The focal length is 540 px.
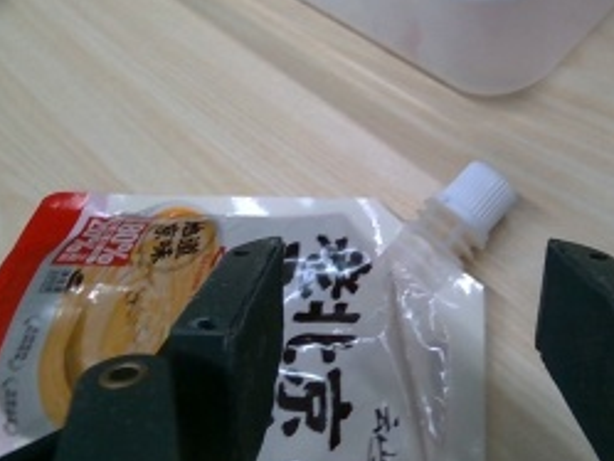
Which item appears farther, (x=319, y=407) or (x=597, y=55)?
(x=597, y=55)

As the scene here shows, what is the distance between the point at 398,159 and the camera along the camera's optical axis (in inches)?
6.98

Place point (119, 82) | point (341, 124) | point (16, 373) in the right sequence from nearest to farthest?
point (16, 373), point (341, 124), point (119, 82)

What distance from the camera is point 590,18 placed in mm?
163

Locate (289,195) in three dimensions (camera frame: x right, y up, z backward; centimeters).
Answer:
(-0.5, 1.2, -18.4)

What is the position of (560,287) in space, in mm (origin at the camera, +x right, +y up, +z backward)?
(43, -10, -87)

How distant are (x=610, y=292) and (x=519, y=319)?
0.233ft

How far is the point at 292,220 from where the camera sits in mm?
173

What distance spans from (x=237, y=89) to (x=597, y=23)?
13.2cm

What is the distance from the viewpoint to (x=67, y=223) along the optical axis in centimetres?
19.6

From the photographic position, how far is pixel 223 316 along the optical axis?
74mm

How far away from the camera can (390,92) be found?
190 millimetres

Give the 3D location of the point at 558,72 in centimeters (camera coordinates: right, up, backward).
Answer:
(8.4, 5.3, -17.2)

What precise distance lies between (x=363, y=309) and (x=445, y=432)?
0.038 meters

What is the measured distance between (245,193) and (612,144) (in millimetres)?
120

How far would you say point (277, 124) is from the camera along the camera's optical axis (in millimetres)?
200

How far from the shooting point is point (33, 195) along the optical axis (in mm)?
224

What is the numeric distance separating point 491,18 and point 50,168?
18.0 cm

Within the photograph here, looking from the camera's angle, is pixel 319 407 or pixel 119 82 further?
pixel 119 82

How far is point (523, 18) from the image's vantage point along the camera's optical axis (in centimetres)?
13.6

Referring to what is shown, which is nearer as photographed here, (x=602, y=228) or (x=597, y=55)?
(x=602, y=228)

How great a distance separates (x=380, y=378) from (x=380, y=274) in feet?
0.098

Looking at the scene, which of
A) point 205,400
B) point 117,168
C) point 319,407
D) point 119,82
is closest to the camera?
point 205,400
